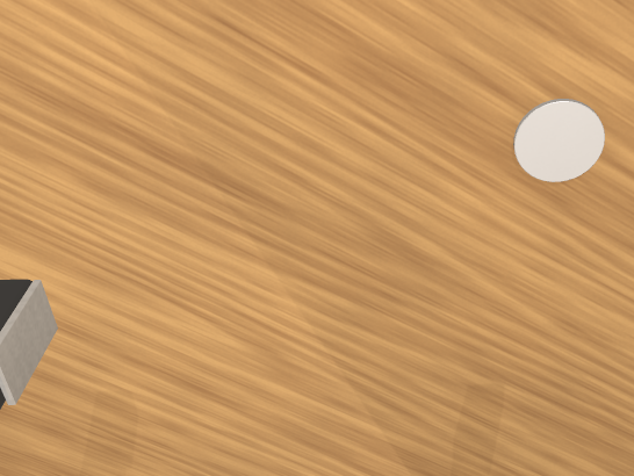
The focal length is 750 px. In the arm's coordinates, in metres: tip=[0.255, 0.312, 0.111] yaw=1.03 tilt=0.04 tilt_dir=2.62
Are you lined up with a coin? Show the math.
Coin: at (559, 139)
Going straight down, the gripper lands at: (363, 98)
Error right in the image ≈ 0.051 m
Error up in the image ≈ -0.013 m
Image right, in the arm's axes = (cos(yaw), sin(yaw)) = (cos(1.03), sin(1.03)) = (0.515, 0.857)
Image up, in the arm's axes = (-sin(yaw), cos(yaw)) = (-0.857, 0.515)
Move = error right × image right + error up × image up = 0.051 × (0.515, 0.857) + (-0.013) × (-0.857, 0.515) = (0.037, 0.037) m
Target = tip + move = (0.255, 0.312) + (0.037, 0.037) = (0.292, 0.349) m
Distance to move = √(0.037² + 0.037²) = 0.052 m
Lined up (within 0.02 m)? 0.052 ≥ 0.02, so no
